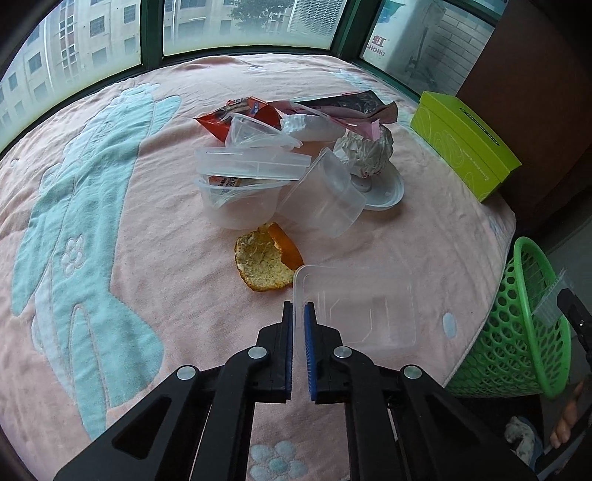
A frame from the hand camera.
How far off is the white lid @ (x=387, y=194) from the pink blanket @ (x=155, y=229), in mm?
222 mm

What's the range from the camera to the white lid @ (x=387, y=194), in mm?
220 mm

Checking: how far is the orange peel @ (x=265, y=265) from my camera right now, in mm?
150 mm

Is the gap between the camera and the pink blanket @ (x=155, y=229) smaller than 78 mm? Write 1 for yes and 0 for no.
0

